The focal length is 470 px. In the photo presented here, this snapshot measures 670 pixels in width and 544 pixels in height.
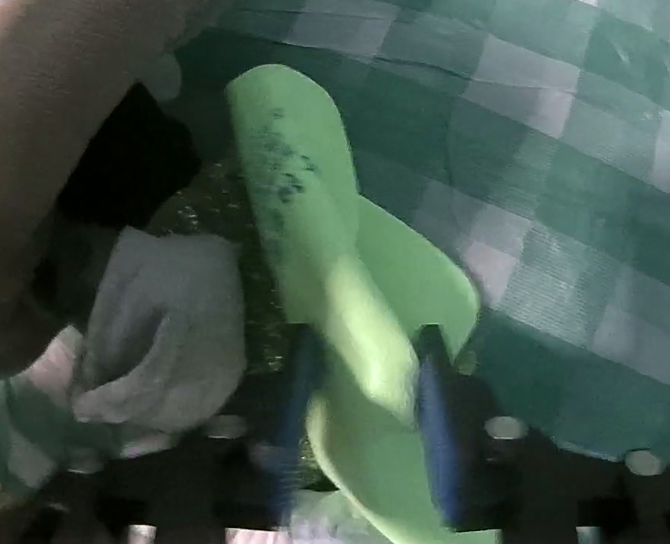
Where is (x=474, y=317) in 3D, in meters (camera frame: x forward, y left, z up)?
(0.130, -0.040, -0.014)

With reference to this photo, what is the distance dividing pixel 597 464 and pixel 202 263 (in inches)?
4.12

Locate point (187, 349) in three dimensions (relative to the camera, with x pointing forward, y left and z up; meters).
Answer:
(0.114, 0.037, -0.020)

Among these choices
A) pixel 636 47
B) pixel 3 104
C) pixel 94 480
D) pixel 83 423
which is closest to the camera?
pixel 94 480

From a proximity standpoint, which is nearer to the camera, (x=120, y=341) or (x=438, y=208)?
(x=120, y=341)

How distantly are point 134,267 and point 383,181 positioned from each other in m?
0.082

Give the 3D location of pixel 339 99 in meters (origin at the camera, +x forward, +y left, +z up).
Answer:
(0.154, -0.001, 0.060)

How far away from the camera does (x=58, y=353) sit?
17.8 centimetres

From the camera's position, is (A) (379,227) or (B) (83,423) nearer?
(A) (379,227)

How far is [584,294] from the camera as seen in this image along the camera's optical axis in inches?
5.24

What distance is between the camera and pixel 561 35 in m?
0.136

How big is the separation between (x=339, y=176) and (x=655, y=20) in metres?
0.137

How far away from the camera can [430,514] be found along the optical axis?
11.2cm

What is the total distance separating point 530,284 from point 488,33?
0.289 feet

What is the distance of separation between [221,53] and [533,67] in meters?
0.117

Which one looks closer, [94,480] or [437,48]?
[94,480]

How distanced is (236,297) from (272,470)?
0.060 meters

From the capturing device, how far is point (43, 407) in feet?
0.589

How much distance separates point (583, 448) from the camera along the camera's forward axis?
0.130 meters

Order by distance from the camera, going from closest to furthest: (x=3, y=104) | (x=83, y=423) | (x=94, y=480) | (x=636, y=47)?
(x=94, y=480)
(x=3, y=104)
(x=636, y=47)
(x=83, y=423)

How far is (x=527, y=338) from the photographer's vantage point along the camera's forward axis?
13.7 centimetres

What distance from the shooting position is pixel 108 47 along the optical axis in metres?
0.095

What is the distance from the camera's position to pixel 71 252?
0.484 feet
